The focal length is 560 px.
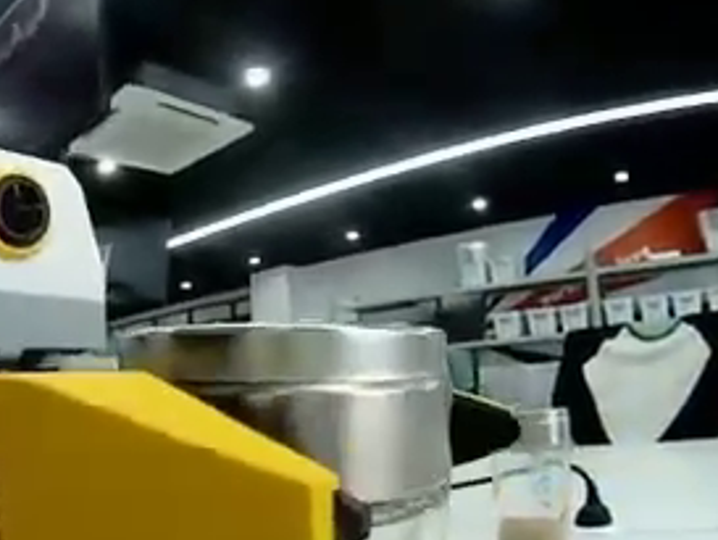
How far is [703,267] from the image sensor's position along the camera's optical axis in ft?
14.358

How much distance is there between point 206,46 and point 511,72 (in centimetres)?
199.8

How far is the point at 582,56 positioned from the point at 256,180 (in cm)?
293.3

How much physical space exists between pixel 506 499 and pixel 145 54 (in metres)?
3.273

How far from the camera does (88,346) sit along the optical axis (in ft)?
0.502

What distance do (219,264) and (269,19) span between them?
3422 millimetres

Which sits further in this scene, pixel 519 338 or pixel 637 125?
pixel 519 338

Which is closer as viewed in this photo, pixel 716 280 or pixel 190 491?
pixel 190 491

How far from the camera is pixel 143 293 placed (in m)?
2.008

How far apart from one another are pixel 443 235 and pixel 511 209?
0.799 m

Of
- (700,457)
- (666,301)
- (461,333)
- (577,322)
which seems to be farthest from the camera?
(577,322)

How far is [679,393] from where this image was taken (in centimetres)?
98.3

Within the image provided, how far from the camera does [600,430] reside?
1.088 m

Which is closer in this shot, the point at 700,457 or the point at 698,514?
the point at 698,514

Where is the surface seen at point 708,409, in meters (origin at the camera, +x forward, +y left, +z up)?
(0.913, -0.699, -0.238)

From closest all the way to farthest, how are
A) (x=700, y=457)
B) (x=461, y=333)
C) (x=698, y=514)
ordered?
1. (x=698, y=514)
2. (x=700, y=457)
3. (x=461, y=333)

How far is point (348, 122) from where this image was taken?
4.132 meters

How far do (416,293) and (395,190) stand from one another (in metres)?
1.085

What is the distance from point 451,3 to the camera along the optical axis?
9.488 feet

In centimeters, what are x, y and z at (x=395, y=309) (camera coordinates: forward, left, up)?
(577.9, -38.4, -40.6)

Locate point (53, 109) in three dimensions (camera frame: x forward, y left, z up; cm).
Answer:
(66.1, 40.7, 23.8)

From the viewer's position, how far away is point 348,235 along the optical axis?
6138 mm

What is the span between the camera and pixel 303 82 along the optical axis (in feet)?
11.637
